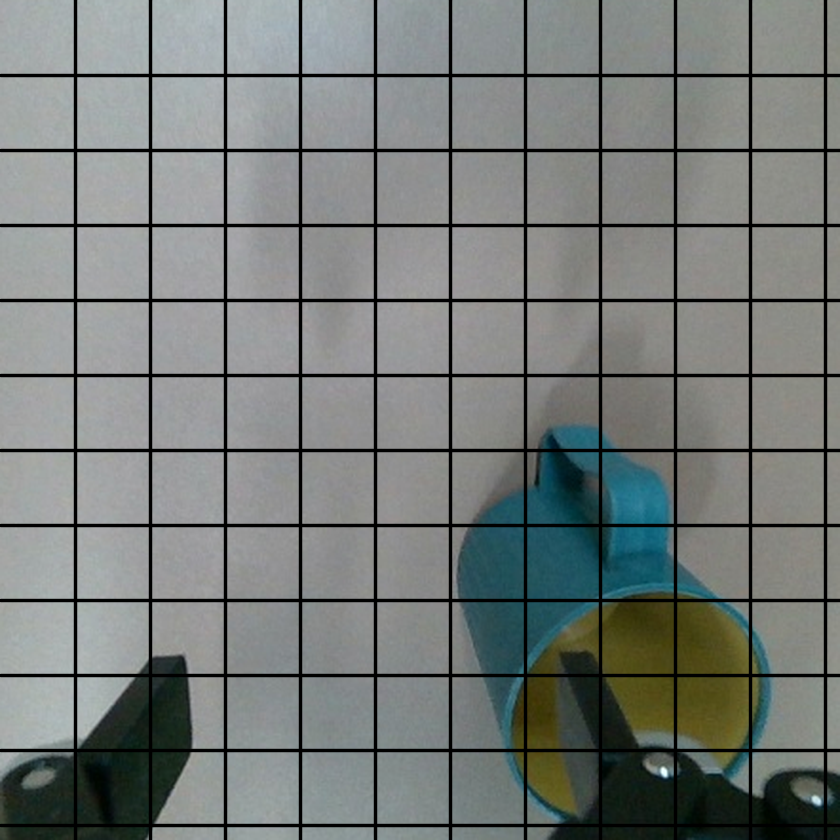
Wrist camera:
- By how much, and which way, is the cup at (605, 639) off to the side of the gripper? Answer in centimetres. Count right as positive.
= +8.2
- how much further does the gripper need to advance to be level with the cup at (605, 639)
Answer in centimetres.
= 11.2
